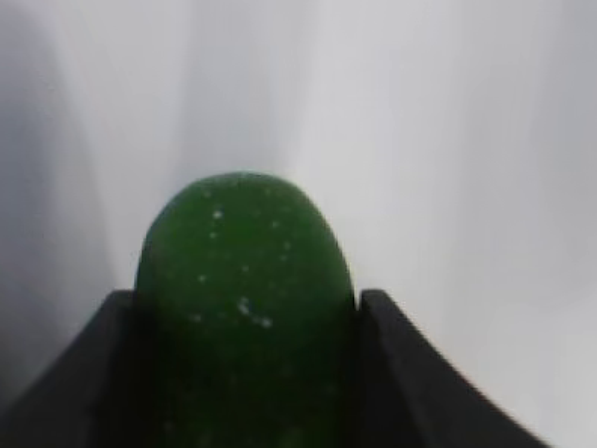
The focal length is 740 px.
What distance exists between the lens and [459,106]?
0.827 feet

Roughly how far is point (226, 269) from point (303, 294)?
12mm

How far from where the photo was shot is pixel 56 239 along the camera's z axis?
282 millimetres

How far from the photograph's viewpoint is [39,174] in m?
0.28

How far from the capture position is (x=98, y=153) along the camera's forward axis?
10.81 inches

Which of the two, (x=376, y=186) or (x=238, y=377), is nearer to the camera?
(x=238, y=377)

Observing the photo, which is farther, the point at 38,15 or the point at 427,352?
the point at 38,15

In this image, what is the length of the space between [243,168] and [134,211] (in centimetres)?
4.6

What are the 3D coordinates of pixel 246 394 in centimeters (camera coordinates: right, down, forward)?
(-0.8, 2.5, 10.9)

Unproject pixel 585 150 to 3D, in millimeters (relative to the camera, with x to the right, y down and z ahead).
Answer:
(93, -24, 248)

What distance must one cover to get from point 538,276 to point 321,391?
6.44 inches

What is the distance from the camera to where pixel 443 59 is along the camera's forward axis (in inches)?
9.86

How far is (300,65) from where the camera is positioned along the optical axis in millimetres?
258

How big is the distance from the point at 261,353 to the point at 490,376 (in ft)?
0.57

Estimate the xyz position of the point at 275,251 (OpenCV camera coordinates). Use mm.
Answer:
(-4, 4, 112)

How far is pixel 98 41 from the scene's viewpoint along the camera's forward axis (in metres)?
0.27

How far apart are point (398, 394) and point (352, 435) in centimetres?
2.8

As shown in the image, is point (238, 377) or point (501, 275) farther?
point (501, 275)

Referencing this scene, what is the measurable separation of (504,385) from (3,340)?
7.50 inches

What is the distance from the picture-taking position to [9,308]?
0.29 metres

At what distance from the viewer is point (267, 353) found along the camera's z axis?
109mm
